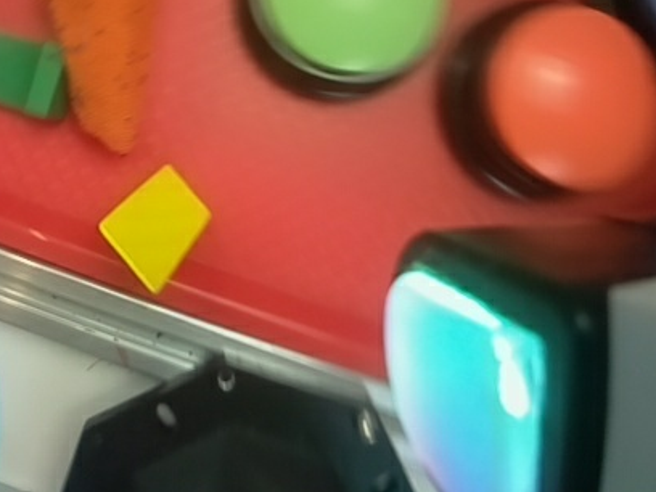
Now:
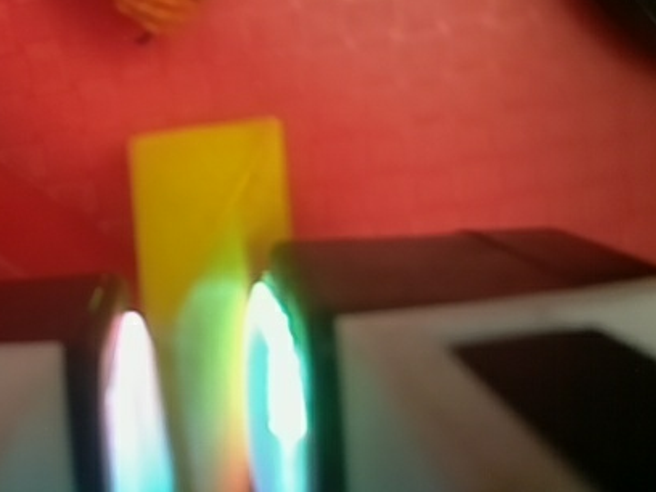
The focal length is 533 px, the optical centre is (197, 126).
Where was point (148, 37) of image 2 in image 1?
[124, 155]
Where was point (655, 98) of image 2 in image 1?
[333, 116]
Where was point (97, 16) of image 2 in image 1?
[103, 152]
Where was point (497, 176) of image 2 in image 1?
[277, 167]
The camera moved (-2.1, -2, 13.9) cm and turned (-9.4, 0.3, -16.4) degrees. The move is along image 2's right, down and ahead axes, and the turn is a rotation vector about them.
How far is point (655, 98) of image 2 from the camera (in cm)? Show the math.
In image 1: (333, 116)
Lens distortion: too large to triangulate
Depth ≈ 9.1 cm
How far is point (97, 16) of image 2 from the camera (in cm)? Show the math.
In image 1: (103, 152)
Lens distortion: small
With the camera's turn undone = (103, 152) rotated by (9.4, -0.3, 16.4) degrees = (108, 37)
Shift in y = 37 − 16 = 21 px
Pixels from centre = 37 − 126 = -89 px
Depth = (focal length × move down − pixels from centre × move ahead) ÷ shift = (533 × (-2) − (-89) × 13.9) ÷ 21 = (-1066 − (-1237.1)) ÷ 21 = 171.1 ÷ 21 = 8.1 cm
